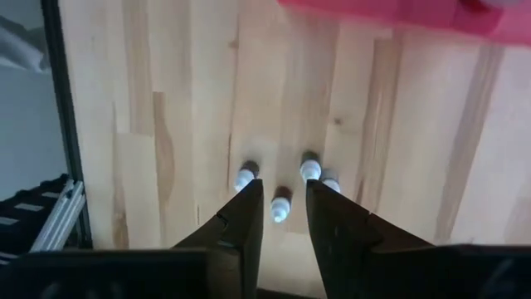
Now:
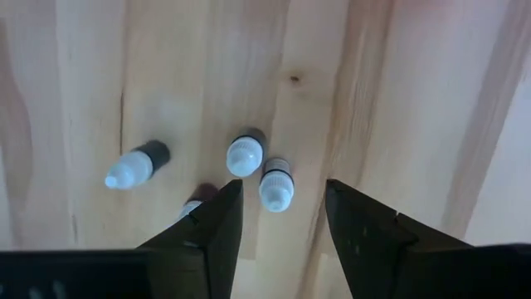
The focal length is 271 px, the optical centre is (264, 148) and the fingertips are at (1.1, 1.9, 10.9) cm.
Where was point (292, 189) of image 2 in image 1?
[340, 190]
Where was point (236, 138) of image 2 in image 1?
[304, 160]
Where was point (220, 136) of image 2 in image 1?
[291, 158]
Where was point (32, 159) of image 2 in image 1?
[174, 175]
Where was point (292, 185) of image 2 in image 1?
[338, 186]
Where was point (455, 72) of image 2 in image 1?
[442, 113]
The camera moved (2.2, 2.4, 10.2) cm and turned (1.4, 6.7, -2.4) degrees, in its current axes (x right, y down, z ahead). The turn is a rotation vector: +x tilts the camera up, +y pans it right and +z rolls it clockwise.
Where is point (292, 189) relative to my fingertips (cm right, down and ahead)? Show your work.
Same point in image 1: (340, 190)
Lens distortion: small, but the parallax is too slight for a reliable depth
Estimated depth: about 13.7 cm
Right of the camera = (x - centre x) * depth / focal length = (292 - 264) * 13.7 / 271 = 1.4 cm
Down from the camera = (y - centre y) * depth / focal length = (189 - 148) * 13.7 / 271 = 2.1 cm
Offset = (right, down, depth) - fingertips = (1.4, 2.1, 13.7) - (1.1, 1.9, 10.9) = (0.3, 0.2, 2.8) cm
If I closed now, would that point be between the fingertips? no
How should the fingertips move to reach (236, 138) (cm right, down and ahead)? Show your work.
Same point in image 1: (304, 160)
Lens distortion: small
Without the rotation = (304, 160) rotated by (-1.4, -6.7, 2.4) degrees = (271, 167)
Parallax in x = 271 - 236 = 35 px
Pixels from centre = 271 - 264 = 7 px
Depth = (focal length * move right - pixels from centre * move ahead) / parallax = (271 * 2.2 - 7 * 10.2) / 35 = (596.2 - 71.4) / 35 = 524.8 / 35 = 15.0 cm
Right of the camera = (x - centre x) * depth / focal length = (236 - 264) * 15.0 / 271 = -1.5 cm
Down from the camera = (y - centre y) * depth / focal length = (138 - 148) * 15.0 / 271 = -0.6 cm
Offset = (right, down, depth) - fingertips = (-1.5, -0.6, 15.0) - (1.1, 1.9, 10.9) = (-2.6, -2.5, 4.1) cm
If I closed now, would that point be between the fingertips? no
